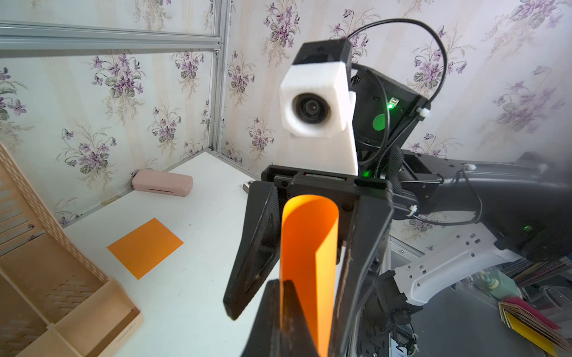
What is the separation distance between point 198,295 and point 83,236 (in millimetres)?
313

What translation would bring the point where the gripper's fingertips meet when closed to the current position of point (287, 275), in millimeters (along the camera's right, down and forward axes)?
(2, -9, -6)

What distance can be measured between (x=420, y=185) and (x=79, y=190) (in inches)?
29.08

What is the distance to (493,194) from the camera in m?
0.236

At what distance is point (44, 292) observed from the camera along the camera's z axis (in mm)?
382

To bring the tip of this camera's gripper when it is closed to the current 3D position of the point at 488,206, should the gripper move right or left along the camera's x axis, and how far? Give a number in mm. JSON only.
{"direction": "right", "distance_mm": 249}

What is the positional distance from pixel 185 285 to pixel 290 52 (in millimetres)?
689

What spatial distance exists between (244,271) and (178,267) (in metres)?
0.458

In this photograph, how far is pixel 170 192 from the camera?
0.636 m

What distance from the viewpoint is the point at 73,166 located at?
19.15 inches

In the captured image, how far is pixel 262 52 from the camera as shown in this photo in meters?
0.686

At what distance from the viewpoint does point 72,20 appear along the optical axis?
1.274 ft

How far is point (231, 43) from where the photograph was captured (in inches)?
28.17

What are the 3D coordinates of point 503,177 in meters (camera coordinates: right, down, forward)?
(0.264, 0.002, 0.239)

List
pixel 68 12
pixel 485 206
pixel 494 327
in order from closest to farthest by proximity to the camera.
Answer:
pixel 485 206, pixel 68 12, pixel 494 327

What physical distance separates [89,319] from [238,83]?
2.385 ft

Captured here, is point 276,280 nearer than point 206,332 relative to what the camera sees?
Yes

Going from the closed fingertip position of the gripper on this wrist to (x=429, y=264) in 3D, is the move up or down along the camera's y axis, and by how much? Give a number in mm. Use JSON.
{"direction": "down", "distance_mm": 116}

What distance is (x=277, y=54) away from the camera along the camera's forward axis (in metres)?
0.670

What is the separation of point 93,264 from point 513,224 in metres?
0.673

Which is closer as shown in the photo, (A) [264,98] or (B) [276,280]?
(B) [276,280]

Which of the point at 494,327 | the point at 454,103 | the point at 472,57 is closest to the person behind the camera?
the point at 472,57

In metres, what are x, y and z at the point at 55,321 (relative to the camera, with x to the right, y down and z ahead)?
(-0.406, 0.245, 0.358)

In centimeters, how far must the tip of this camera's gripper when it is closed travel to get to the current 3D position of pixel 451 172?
24.6

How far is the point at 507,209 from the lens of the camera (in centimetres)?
24.8

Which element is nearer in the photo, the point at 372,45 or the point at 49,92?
the point at 49,92

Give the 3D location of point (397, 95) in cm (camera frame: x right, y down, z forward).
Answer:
(10.4, -6.8, 18.0)
